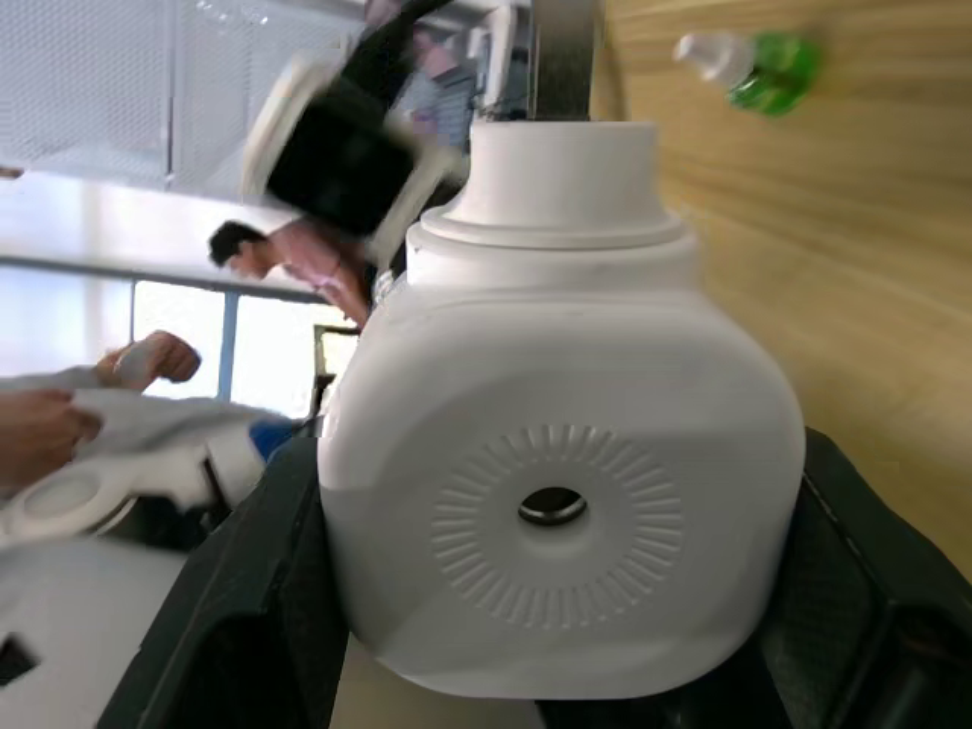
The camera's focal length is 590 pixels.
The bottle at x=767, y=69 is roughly 3.9cm across.
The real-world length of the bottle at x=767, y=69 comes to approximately 6.5cm.
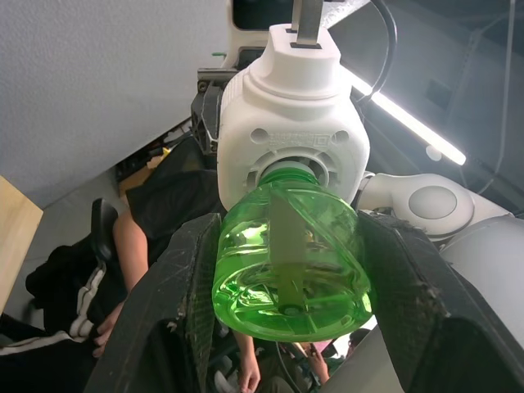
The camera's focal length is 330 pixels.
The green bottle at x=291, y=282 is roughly 3.9cm across.
